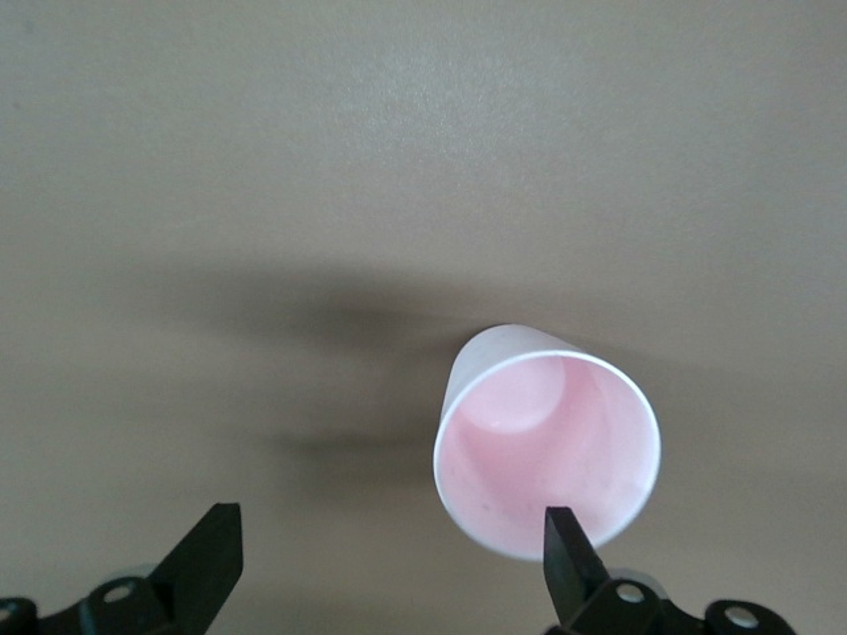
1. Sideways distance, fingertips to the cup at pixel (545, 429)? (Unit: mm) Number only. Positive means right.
65
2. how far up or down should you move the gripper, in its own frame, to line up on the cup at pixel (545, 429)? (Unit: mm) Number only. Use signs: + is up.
6
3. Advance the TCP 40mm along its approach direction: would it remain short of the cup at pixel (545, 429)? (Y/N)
Y
